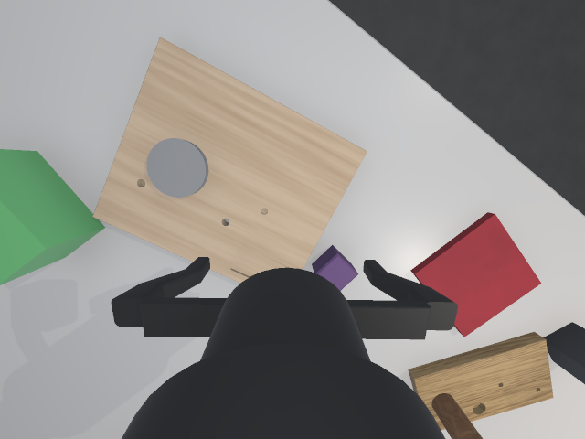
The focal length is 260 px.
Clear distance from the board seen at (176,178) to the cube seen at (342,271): 0.8 cm
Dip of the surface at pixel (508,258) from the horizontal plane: 0°
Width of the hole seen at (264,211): 0.6 cm
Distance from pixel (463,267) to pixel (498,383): 13.3 cm
